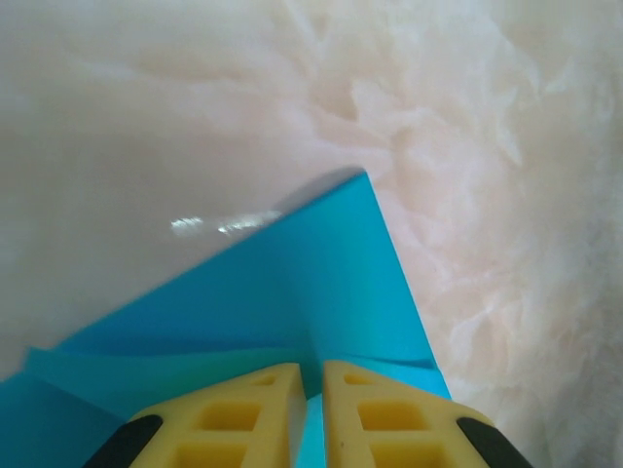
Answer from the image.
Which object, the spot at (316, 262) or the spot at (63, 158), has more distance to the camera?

The spot at (316, 262)

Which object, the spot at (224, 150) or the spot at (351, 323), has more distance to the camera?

The spot at (351, 323)

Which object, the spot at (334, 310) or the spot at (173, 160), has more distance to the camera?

The spot at (334, 310)

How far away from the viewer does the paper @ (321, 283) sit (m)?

0.093 m

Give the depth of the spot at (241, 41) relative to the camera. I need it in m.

0.078 m

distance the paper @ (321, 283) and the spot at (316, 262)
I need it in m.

0.005 m

